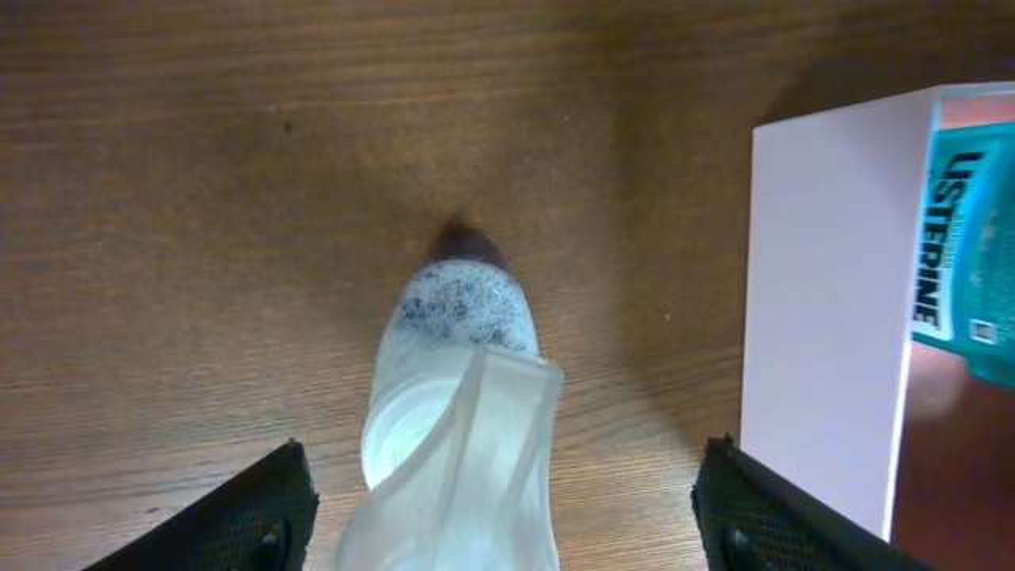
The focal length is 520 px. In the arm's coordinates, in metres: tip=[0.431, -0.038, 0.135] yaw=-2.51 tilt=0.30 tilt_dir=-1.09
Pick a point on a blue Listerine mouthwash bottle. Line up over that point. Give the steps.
Blue Listerine mouthwash bottle: pixel (963, 311)
Where the gripper would land: (503, 468)
Gap right in the image ≈ 0.128 m
Gap up in the image ≈ 0.022 m
Image right, in the arm's axes = (cos(yaw), sin(yaw)) = (cos(-2.51), sin(-2.51)) = (-0.807, -0.590)
Image up, in the arm's axes = (-sin(yaw), cos(yaw)) = (0.590, -0.807)
Move = gap right * image right + gap up * image up = 0.128 * (-0.807, -0.590) + 0.022 * (0.590, -0.807) = (-0.090, -0.093) m
New position = tip + move = (0.431, -0.038) + (-0.090, -0.093) = (0.341, -0.131) m
Distance to move = sqrt((-0.090)^2 + (-0.093)^2) = 0.129 m
Lined up before the move (within 0.02 m)? 0.129 >= 0.02, so no
